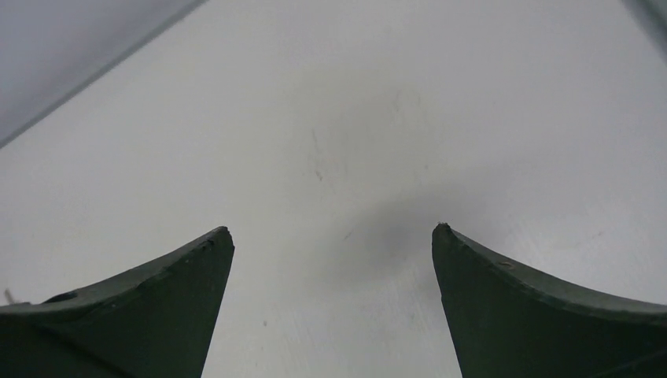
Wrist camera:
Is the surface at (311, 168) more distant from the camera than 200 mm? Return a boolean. true
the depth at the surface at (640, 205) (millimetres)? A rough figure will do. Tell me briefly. About 232 mm.
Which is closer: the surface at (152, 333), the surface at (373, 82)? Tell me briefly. The surface at (152, 333).
